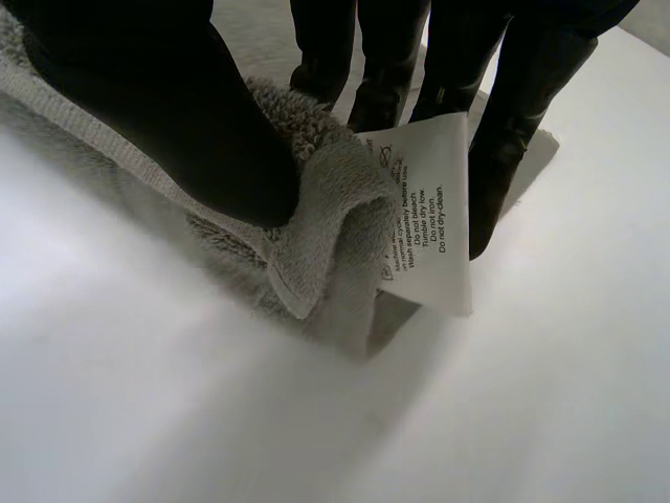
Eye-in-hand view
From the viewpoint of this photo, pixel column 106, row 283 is 17.8 centimetres away.
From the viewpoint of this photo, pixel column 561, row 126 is 33.6 centimetres away.
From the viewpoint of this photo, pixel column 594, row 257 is 26.0 centimetres away.
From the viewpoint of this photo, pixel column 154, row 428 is 15.6 centimetres away.
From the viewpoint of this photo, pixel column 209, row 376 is 16.7 centimetres away.
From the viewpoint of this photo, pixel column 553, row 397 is 20.0 centimetres away.
